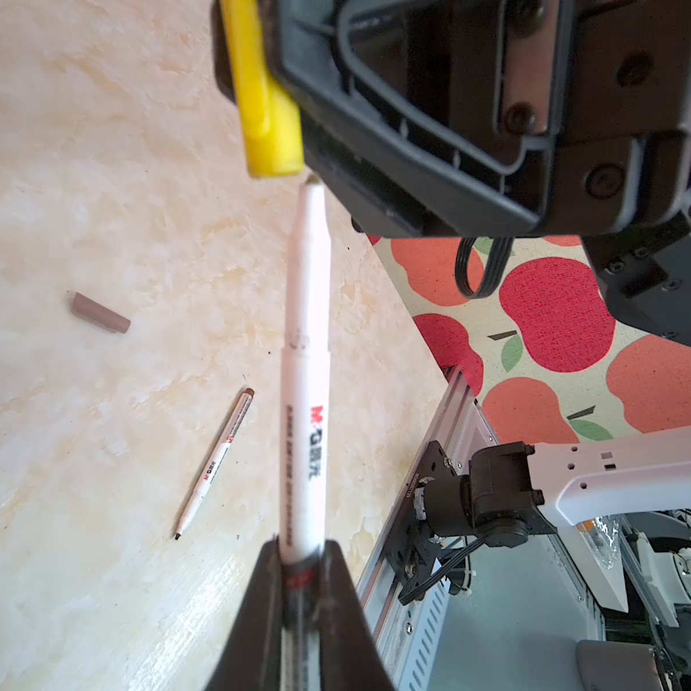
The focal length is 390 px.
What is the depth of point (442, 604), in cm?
45.8
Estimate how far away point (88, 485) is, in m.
0.25
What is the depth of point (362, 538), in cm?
40.6
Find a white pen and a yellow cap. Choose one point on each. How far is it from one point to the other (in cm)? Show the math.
White pen: pixel (220, 450), depth ≈ 32.1 cm
Yellow cap: pixel (266, 106), depth ≈ 7.2 cm
Offset across the image ≈ 14.0 cm
Depth offset = 32.1 − 7.2 = 24.9 cm
Straight-line distance = √(offset across the image² + depth offset²) = √(14.0² + 24.9²) = 28.6 cm
